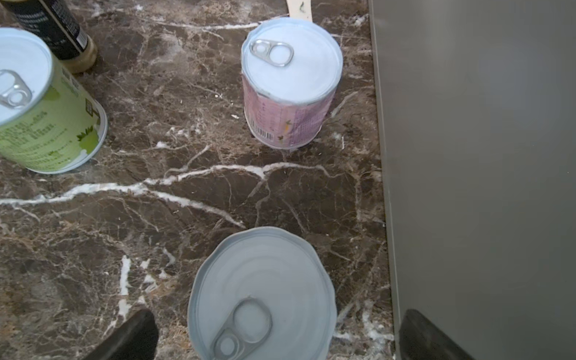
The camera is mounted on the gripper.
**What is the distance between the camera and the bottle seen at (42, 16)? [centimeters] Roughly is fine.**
18

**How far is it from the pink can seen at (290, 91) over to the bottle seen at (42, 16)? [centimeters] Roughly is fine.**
20

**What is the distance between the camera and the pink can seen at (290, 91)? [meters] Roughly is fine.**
0.17

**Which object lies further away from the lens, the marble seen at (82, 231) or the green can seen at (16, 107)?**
marble

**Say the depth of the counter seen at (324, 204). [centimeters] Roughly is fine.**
21

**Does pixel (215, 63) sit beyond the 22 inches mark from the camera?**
no

